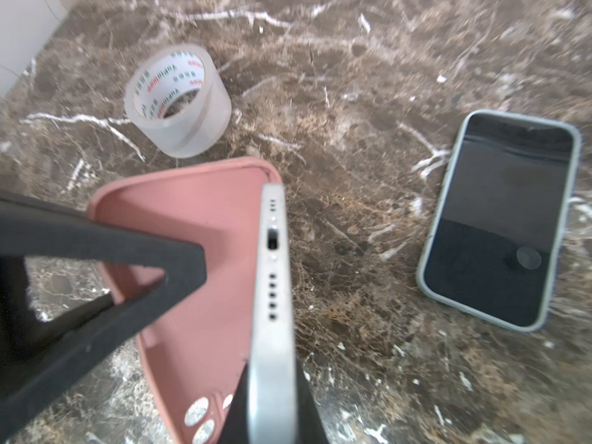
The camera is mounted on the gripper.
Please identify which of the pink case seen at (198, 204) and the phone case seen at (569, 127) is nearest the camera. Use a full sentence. Of the pink case seen at (198, 204) and the phone case seen at (569, 127), nearest the camera position is the pink case.
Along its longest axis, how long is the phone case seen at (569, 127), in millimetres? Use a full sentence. The maximum extent of the phone case seen at (569, 127) is roughly 152mm.
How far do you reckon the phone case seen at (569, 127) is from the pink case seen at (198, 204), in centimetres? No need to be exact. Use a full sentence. The distance of the phone case seen at (569, 127) from the pink case seen at (198, 204) is about 27cm.
